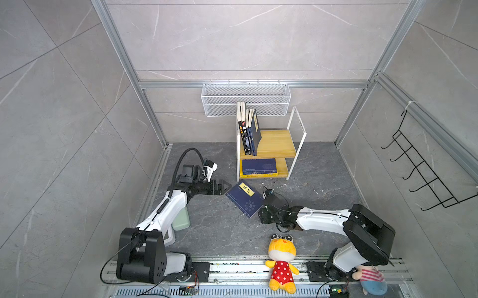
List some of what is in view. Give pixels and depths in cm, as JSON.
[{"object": "blue book", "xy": [249, 112], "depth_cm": 81.6}, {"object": "blue book hidden under Lunyu", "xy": [261, 165], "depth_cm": 99.0}, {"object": "black wolf cover book", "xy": [245, 132], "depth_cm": 77.7}, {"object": "black wire hook rack", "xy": [447, 199], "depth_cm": 59.0}, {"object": "yellow plush toy red dress", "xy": [281, 250], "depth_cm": 73.2}, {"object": "white wooden two-tier shelf", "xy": [260, 153], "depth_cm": 89.9}]
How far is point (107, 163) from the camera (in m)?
0.752
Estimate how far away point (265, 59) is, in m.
0.862
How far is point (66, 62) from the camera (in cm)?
57.9
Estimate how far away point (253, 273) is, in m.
0.761
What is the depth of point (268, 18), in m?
0.734
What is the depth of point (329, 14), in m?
0.736
